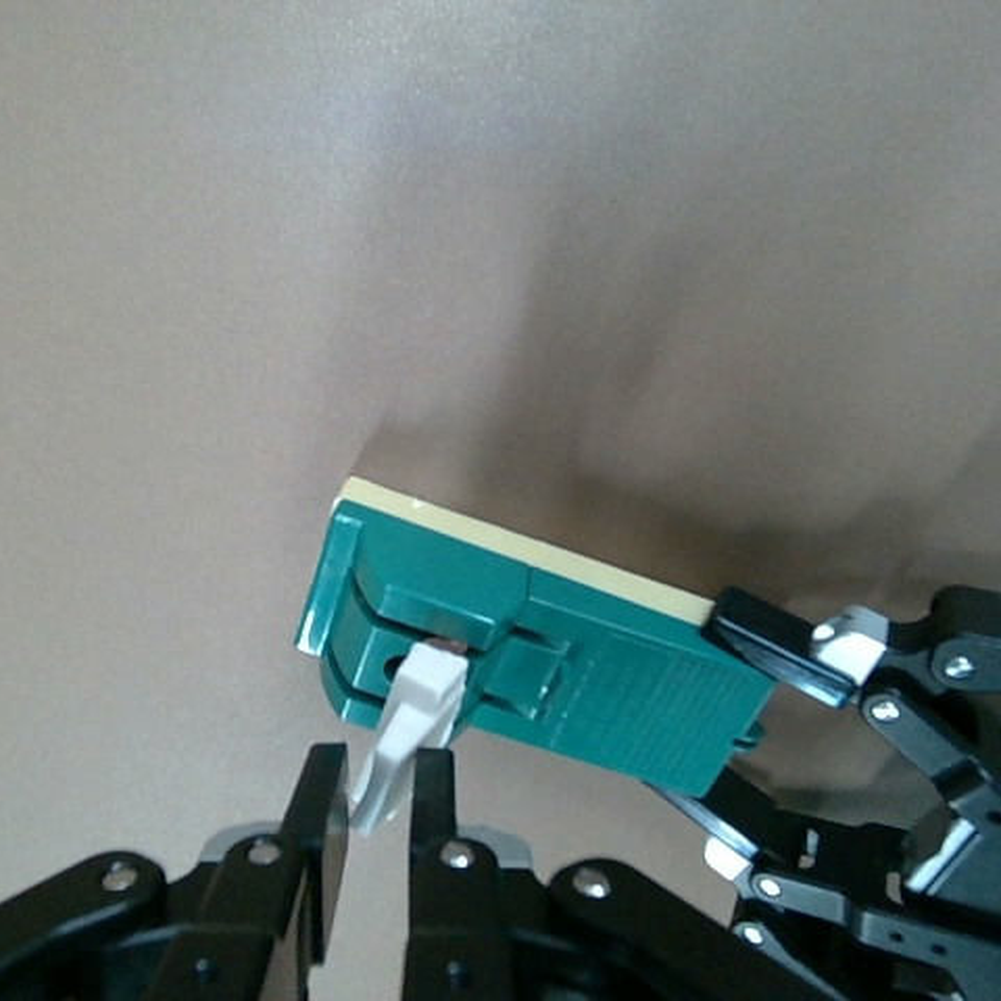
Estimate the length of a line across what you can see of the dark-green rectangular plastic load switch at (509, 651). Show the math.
True size ≈ 11.9 cm
Endpoints: (313, 586), (756, 733)
Apparent size = √((756 − 313)² + (733 − 586)²) = 467 px
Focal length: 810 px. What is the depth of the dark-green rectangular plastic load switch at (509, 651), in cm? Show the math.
Distance = focal length × true size / apparent size = 810 × 11.9 / 467 = 20.6 cm
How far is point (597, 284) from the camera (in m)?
0.193
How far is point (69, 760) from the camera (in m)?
0.269
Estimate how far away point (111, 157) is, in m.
0.194
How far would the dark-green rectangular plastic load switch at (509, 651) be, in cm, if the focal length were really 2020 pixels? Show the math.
Distance = focal length × true size / apparent size = 2020 × 11.9 / 467 = 51.5 cm
